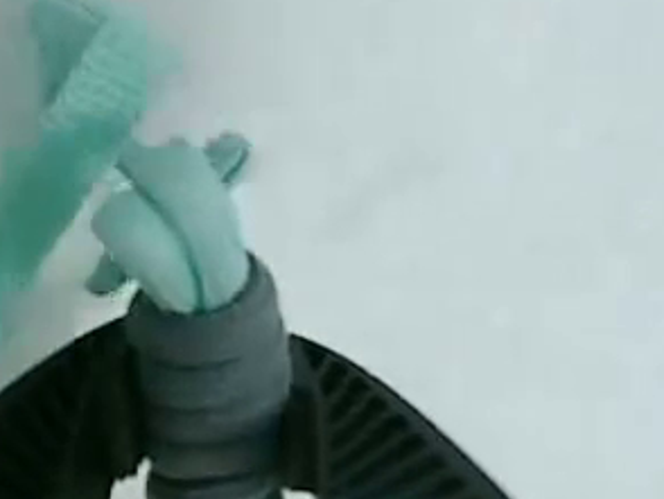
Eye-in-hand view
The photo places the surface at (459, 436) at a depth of nineteen centimetres.
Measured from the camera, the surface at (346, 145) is seventeen centimetres away.
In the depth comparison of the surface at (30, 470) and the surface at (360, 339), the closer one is the surface at (30, 470).
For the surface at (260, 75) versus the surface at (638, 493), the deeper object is the surface at (638, 493).
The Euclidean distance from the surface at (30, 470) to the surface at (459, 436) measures ten centimetres.
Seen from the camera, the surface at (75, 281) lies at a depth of fifteen centimetres.
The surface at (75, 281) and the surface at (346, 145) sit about five centimetres from each other.
